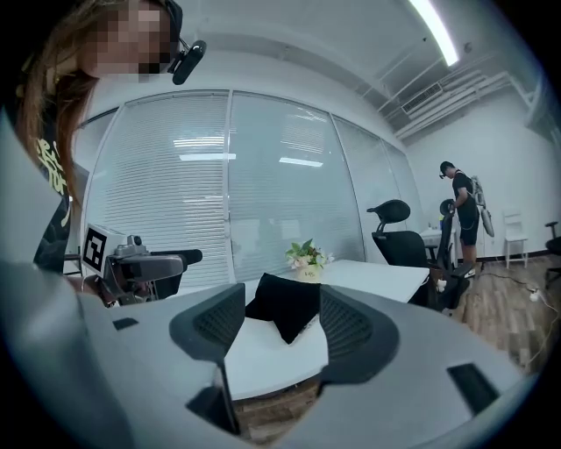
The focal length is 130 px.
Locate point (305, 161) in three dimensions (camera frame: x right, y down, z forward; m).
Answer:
(0.187, -0.480, 1.006)

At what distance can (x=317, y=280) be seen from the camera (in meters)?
0.62

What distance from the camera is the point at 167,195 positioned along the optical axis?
2.063ft

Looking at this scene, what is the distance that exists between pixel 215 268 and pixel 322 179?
3.278 ft

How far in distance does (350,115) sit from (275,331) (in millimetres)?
2321

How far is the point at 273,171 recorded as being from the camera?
2.935ft

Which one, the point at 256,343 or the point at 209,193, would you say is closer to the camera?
the point at 256,343

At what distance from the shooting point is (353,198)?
1127mm

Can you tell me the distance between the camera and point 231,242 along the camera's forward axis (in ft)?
2.39

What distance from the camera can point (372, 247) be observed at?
1097 mm

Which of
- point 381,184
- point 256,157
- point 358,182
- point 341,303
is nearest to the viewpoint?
point 341,303

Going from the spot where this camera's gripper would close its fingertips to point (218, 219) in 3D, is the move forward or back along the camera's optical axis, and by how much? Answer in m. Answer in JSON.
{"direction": "forward", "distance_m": 0.609}

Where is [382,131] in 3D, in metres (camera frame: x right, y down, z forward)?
(1.797, -1.599, 1.754)

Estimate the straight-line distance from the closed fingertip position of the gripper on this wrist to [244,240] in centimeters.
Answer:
68.9

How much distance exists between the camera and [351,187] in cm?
114.2

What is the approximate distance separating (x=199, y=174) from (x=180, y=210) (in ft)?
0.80

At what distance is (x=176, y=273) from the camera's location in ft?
0.44

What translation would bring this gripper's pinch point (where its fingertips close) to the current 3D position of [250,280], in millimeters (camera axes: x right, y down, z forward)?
(-182, 296, 622)

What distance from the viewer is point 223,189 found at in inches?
29.62

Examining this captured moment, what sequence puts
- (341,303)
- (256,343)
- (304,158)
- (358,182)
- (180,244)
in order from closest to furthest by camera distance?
1. (341,303)
2. (256,343)
3. (180,244)
4. (304,158)
5. (358,182)

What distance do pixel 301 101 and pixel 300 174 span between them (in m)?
0.98

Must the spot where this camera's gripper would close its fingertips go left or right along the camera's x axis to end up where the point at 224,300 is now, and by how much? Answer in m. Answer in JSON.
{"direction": "left", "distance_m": 0.027}

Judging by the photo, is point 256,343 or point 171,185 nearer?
point 256,343

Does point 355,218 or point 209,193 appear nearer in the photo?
point 209,193

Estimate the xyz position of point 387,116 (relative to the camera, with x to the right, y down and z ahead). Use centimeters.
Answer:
(231.6, -232.4, 197.9)

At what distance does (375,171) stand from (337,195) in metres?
0.85

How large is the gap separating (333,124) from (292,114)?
0.53m
